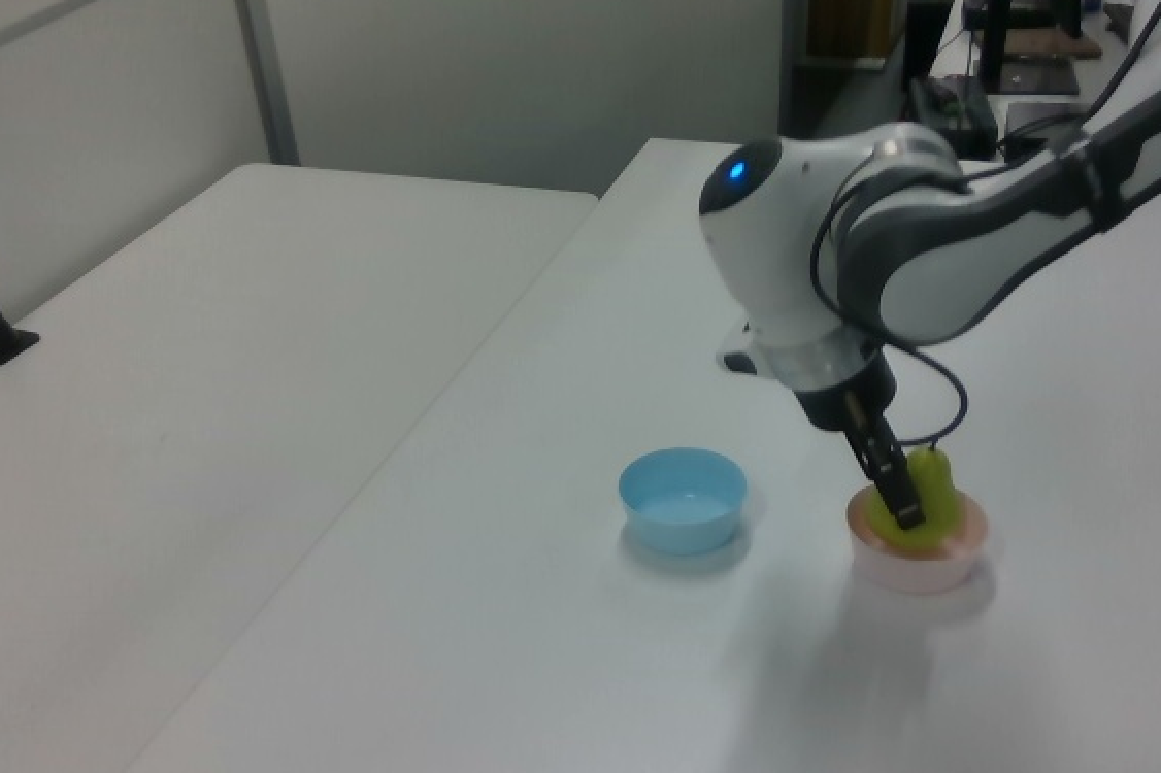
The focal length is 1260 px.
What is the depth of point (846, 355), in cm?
91.7
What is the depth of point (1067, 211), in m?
0.76
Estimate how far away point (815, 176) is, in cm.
84.6
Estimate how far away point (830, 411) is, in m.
0.96
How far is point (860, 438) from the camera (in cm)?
97.3
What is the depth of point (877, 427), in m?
0.97
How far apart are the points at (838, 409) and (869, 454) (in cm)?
5.0
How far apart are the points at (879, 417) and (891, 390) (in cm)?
2.3
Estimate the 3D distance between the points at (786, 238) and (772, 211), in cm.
2.2
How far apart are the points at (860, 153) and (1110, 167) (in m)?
0.16
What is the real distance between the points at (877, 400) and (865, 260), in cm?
19.5
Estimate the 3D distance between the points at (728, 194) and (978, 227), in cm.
16.8
